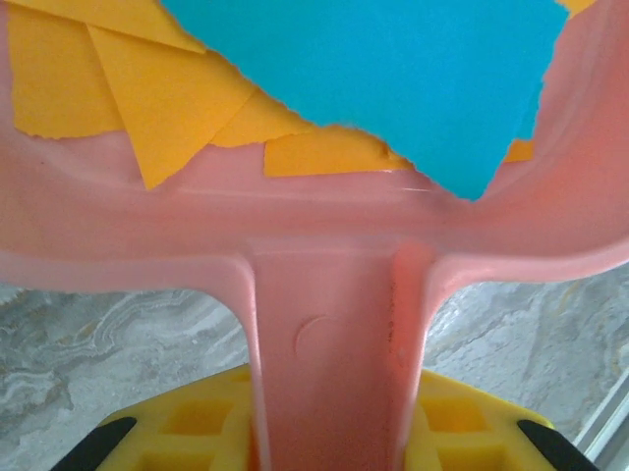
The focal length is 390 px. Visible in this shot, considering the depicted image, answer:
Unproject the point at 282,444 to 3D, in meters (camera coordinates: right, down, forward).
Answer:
(-0.006, 0.035, 0.064)

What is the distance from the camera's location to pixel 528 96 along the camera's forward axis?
0.228 ft

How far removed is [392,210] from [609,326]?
0.25 meters

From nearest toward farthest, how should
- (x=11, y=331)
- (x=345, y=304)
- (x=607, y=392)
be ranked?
(x=345, y=304), (x=11, y=331), (x=607, y=392)

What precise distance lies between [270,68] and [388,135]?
2.4 centimetres

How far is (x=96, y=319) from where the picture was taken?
0.687 ft

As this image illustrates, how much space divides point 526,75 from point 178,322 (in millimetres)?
202

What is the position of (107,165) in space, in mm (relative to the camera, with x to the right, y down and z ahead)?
(-42, -14, 77)

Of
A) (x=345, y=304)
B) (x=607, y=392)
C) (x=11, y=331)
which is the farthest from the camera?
(x=607, y=392)

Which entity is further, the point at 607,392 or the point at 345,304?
the point at 607,392

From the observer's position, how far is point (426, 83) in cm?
6.8

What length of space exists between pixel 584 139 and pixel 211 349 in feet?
0.65

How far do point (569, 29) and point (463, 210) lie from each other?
0.04 meters

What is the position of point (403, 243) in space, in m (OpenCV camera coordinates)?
(0.013, 0.001, 0.060)

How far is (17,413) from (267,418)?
0.712 feet

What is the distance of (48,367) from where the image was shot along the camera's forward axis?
0.21 m

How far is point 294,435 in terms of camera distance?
0.06m

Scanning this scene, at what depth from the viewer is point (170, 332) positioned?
21.4 cm

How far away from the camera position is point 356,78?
6.8 centimetres

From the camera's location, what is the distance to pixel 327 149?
0.248 ft

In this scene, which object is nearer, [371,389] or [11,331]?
[371,389]

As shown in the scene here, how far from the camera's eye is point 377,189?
0.258 ft
